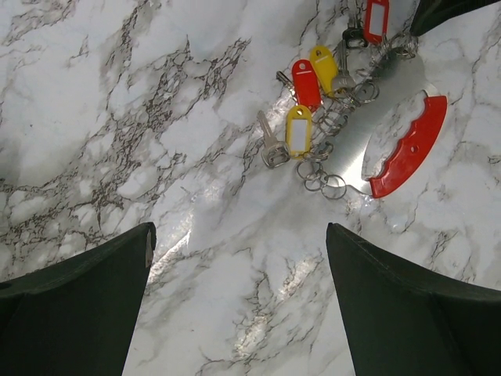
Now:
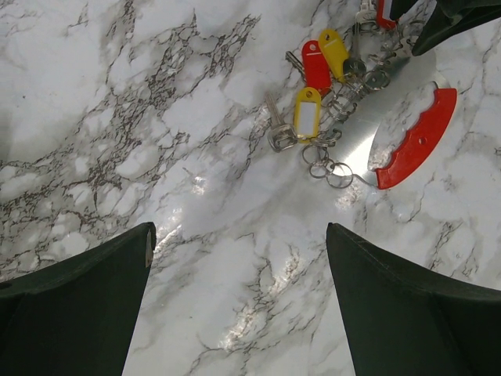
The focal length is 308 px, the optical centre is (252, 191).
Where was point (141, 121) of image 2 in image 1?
[140, 143]
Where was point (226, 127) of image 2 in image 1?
[221, 146]
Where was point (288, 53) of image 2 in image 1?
[279, 73]
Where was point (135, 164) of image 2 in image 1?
[135, 185]
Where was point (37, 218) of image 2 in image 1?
[45, 238]
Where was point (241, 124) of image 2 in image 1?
[235, 143]
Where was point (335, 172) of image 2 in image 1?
[329, 184]
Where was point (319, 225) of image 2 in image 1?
[315, 238]
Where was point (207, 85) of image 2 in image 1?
[201, 107]
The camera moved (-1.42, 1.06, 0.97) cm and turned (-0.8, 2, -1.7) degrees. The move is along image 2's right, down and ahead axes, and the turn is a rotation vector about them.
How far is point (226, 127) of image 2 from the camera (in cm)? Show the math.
Match in image 1: (221, 146)
Lens distortion: small
With the camera's turn undone = (221, 146) rotated by (0.8, -2, 1.7) degrees = (211, 140)
Disparity in x = 211 - 226 = -15 px
Pixels from centre = 211 - 252 = -41 px
Depth = (focal length * move right - pixels from centre * move ahead) / disparity = (308 * (-1.42) - (-41) * 0.97) / (-15) = (-437.36 - (-39.77)) / (-15) = -397.59 / (-15) = 26.5 cm
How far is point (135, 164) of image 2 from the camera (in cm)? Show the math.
Match in image 1: (135, 185)
Lens distortion: small
With the camera's turn undone = (135, 185) rotated by (0.8, -2, 1.7) degrees = (123, 177)
Disparity in y = 177 - 164 = 13 px
Pixels from centre = 177 - 191 = -14 px
Depth = (focal length * move down - pixels from centre * move ahead) / disparity = (308 * 1.06 - (-14) * 0.97) / 13 = (326.48 - (-13.58)) / 13 = 340.06 / 13 = 26.2 cm
